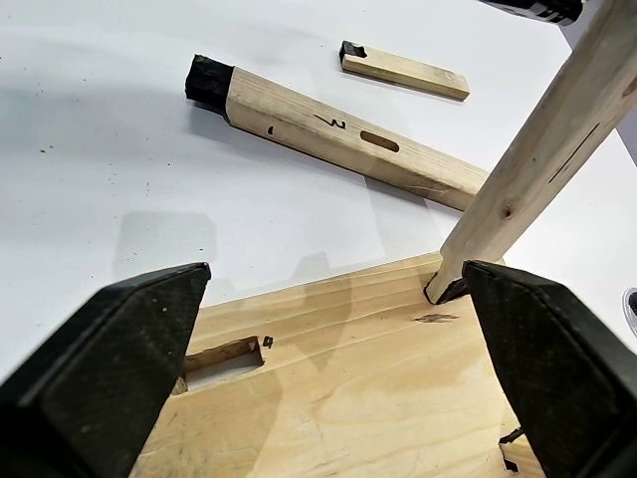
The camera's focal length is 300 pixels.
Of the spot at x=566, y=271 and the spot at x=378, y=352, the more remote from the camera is the spot at x=566, y=271.
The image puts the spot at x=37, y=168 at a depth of 0.16 m.
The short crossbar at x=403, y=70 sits 0.29 m from the camera.
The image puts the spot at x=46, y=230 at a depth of 0.15 m.
